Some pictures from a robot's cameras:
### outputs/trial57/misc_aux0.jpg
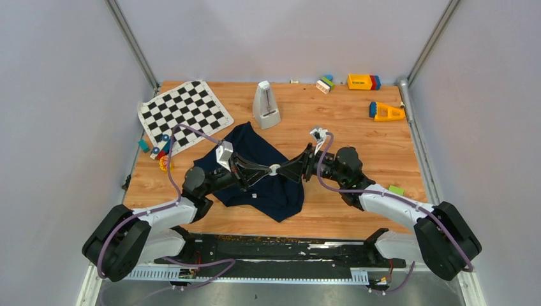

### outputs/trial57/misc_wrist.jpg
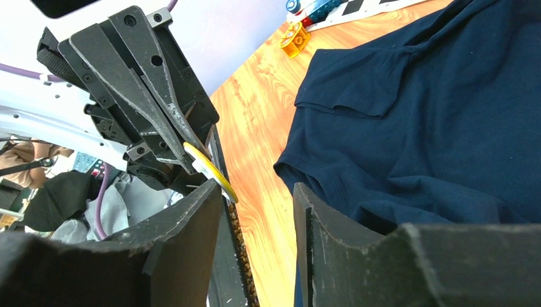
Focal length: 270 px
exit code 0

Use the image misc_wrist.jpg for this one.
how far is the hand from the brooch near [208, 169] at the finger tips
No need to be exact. 3 cm
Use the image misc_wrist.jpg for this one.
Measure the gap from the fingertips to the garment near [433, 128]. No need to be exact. 23 cm
